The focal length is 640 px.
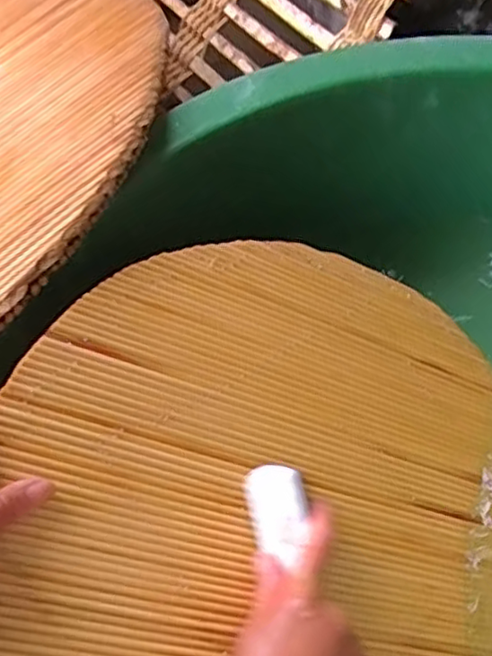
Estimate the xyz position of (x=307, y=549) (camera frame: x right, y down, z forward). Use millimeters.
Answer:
(38, 137, 377)

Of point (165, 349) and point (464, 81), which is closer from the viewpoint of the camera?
point (165, 349)

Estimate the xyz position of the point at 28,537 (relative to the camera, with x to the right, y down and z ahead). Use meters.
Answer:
(-0.124, 0.122, 0.367)

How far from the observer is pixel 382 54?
21.07 inches

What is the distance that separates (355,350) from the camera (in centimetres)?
49.6

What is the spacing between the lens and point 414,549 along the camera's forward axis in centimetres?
44.6

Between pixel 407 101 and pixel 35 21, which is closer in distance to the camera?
pixel 407 101

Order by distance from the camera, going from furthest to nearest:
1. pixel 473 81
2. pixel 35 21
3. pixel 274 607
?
1. pixel 35 21
2. pixel 473 81
3. pixel 274 607

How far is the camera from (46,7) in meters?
0.696

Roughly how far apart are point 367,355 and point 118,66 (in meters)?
0.307

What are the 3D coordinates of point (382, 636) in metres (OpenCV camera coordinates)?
(0.094, 0.213, 0.411)

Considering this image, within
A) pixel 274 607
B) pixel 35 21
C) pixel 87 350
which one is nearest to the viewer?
pixel 274 607

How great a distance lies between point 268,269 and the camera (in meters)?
0.494

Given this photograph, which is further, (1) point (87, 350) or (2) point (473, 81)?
(2) point (473, 81)

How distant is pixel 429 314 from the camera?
536 millimetres

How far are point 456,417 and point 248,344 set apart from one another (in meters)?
0.183

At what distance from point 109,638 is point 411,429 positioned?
266 millimetres

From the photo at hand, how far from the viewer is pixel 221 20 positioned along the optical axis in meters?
0.720

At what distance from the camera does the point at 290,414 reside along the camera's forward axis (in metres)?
0.459

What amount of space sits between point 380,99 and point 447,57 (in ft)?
0.206

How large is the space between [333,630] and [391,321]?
25.9cm

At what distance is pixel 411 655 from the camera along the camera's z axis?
0.412 metres

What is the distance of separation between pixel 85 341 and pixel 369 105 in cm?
30.5
